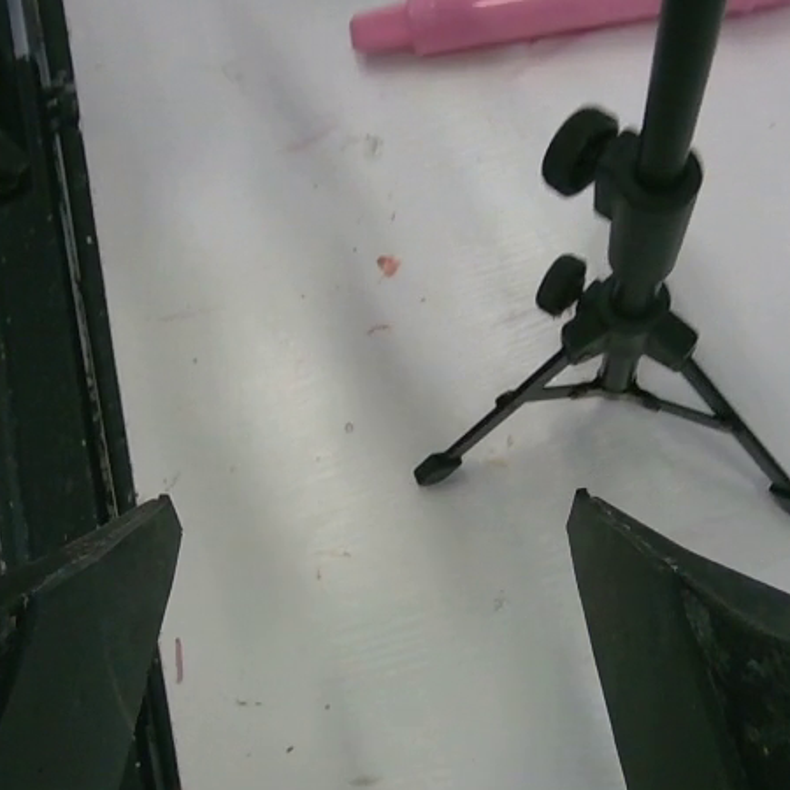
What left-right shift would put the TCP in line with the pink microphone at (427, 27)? 2.3 cm right
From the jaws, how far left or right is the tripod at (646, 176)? 6.0 cm right
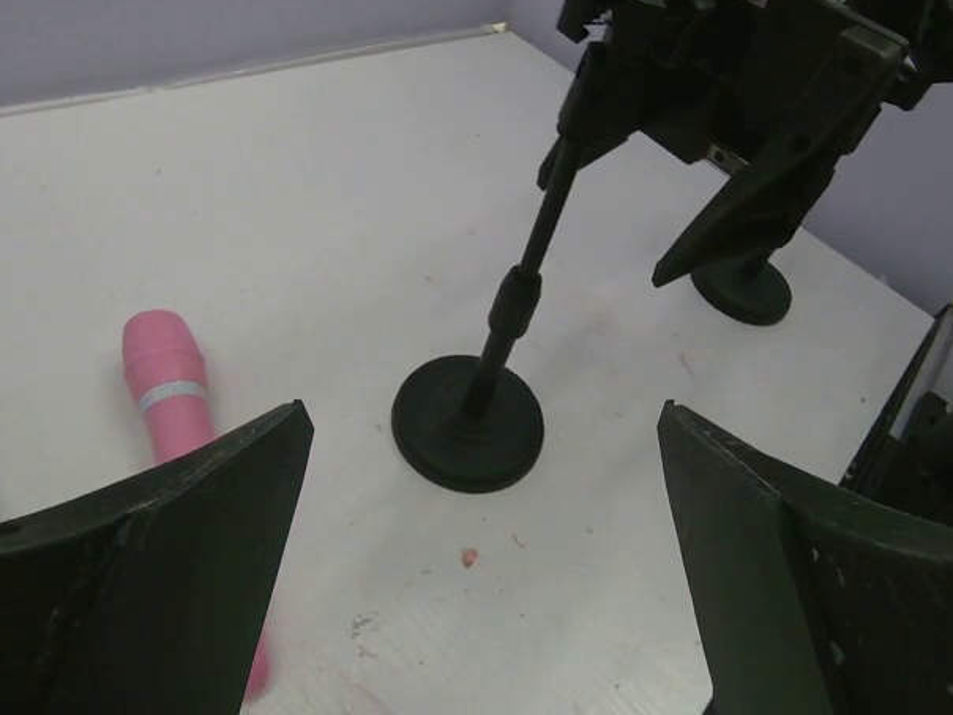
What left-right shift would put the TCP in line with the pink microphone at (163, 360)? 20.1 cm left
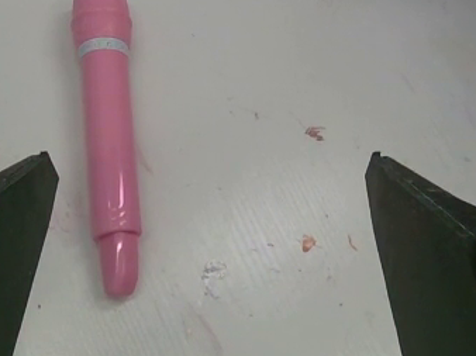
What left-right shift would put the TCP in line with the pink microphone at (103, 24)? 8.8 cm left
